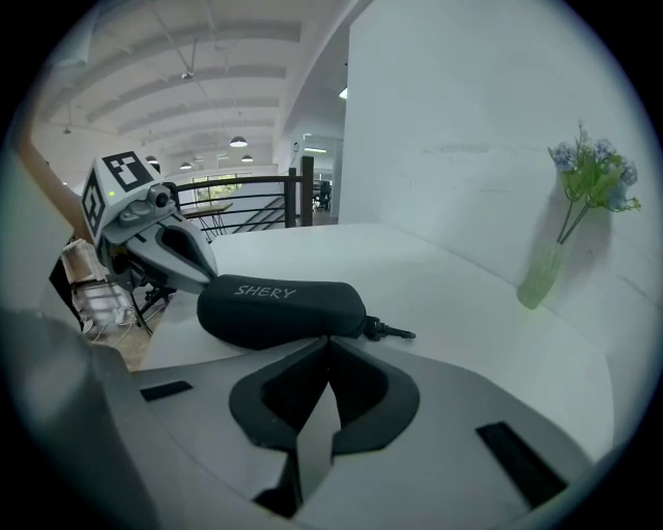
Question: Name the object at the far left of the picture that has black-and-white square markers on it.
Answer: A hand-held gripper

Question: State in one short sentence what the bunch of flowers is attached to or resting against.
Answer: The flowers are against the white wall.

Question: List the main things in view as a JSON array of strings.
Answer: ["black case", "clip", "white table", "grippers", "flowers", "vase", "railing", "ceiling lamps", "wall"]

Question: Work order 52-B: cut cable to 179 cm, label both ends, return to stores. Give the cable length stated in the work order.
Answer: 179 cm

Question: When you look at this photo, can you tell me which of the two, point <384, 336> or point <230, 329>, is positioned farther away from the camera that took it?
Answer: Point <384, 336>.

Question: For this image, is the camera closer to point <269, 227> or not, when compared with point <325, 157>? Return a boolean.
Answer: True

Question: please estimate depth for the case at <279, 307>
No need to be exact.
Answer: 5 inches.

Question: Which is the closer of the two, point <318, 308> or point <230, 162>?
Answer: Point <318, 308>.

